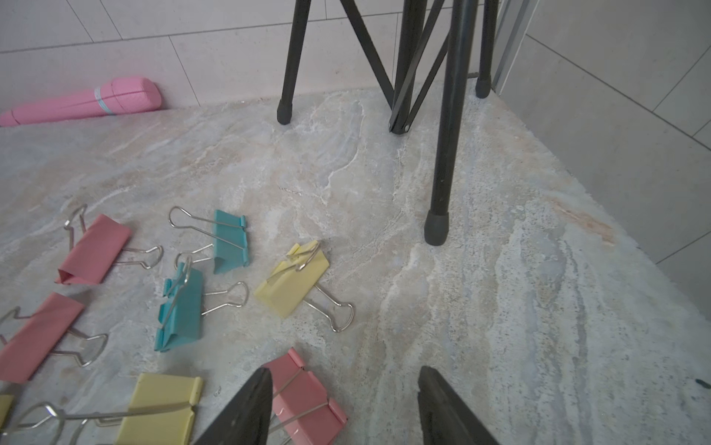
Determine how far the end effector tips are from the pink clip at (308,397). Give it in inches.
2.3 inches
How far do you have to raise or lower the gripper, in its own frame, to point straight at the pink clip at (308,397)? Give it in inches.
down: 1.9 inches
